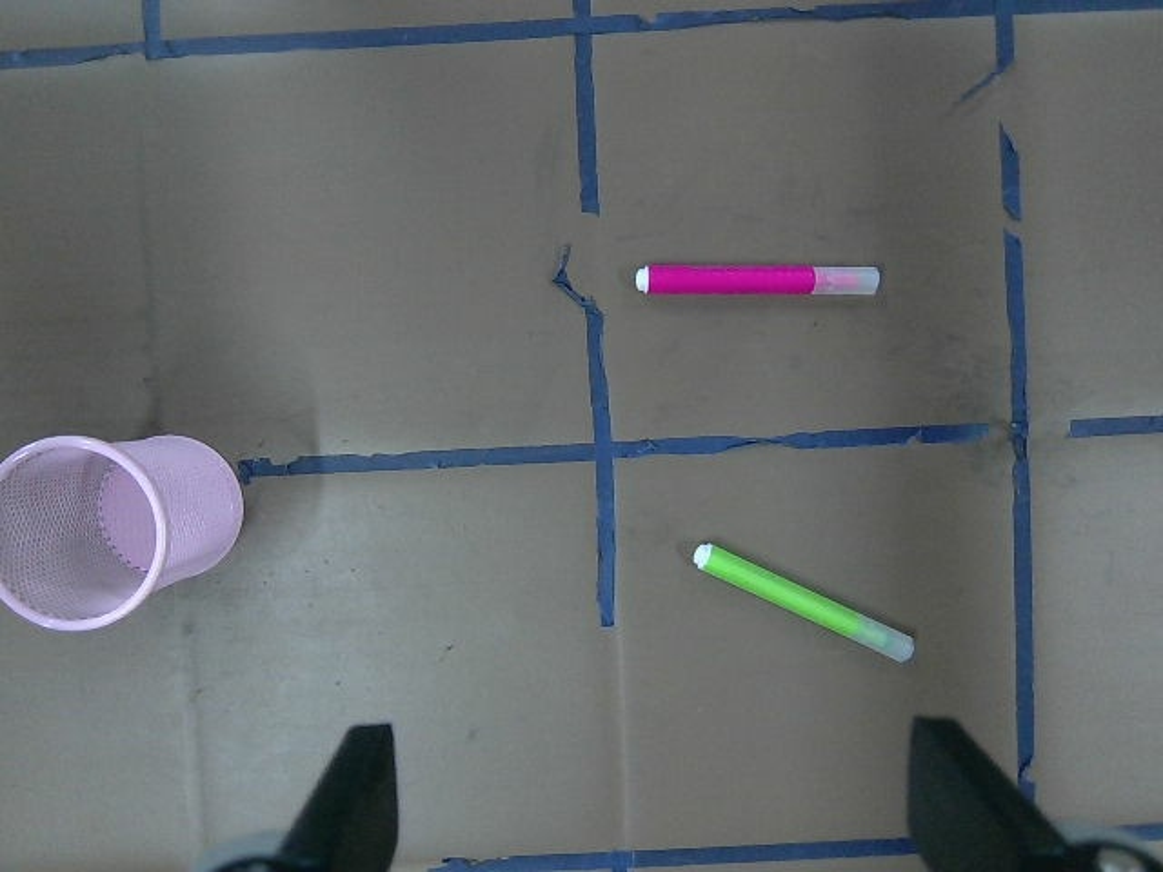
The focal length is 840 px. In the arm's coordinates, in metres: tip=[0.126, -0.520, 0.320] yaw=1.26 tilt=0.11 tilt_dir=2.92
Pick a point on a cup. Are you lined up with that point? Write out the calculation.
Cup: at (113, 527)
Where the gripper would land: (615, 548)
Offset right in the image ≈ -0.279 m
Offset up in the image ≈ 0.019 m
Image right, in the arm's axes = (cos(yaw), sin(yaw)) = (cos(1.26), sin(1.26)) = (0.306, 0.952)
Image up, in the arm's axes = (-sin(yaw), cos(yaw)) = (-0.952, 0.306)
Move = offset right × image right + offset up × image up = -0.279 × (0.306, 0.952) + 0.019 × (-0.952, 0.306) = (-0.103, -0.260) m
New position = tip + move = (0.126, -0.520) + (-0.103, -0.260) = (0.023, -0.780) m
Distance to move = √((-0.103)² + (-0.260)²) = 0.280 m
Lined up (within 0.02 m)? 0.280 ≥ 0.02, so no
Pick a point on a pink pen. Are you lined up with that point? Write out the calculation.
Pink pen: at (756, 280)
Where the gripper would land: (615, 548)
Offset right in the image ≈ 0.081 m
Offset up in the image ≈ 0.149 m
Image right, in the arm's axes = (cos(yaw), sin(yaw)) = (cos(1.26), sin(1.26)) = (0.306, 0.952)
Image up, in the arm's axes = (-sin(yaw), cos(yaw)) = (-0.952, 0.306)
Move = offset right × image right + offset up × image up = 0.081 × (0.306, 0.952) + 0.149 × (-0.952, 0.306) = (-0.117, 0.123) m
New position = tip + move = (0.126, -0.520) + (-0.117, 0.123) = (0.009, -0.397) m
Distance to move = √((-0.117)² + 0.123²) = 0.170 m
Lined up (within 0.02 m)? 0.170 ≥ 0.02, so no
